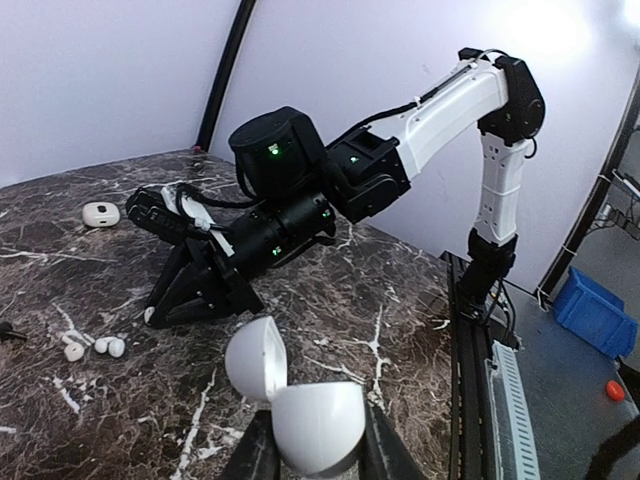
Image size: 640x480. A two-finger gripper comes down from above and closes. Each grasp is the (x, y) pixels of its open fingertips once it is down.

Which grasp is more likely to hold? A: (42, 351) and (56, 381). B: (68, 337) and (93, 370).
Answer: B

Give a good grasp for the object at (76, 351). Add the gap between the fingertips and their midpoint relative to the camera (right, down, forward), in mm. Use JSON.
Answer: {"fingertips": [[67, 342], [83, 370]], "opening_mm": 35, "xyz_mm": [-200, 97, 232]}

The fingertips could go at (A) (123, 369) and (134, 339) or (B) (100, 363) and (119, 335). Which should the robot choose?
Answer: B

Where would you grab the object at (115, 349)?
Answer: [[102, 365], [118, 333]]

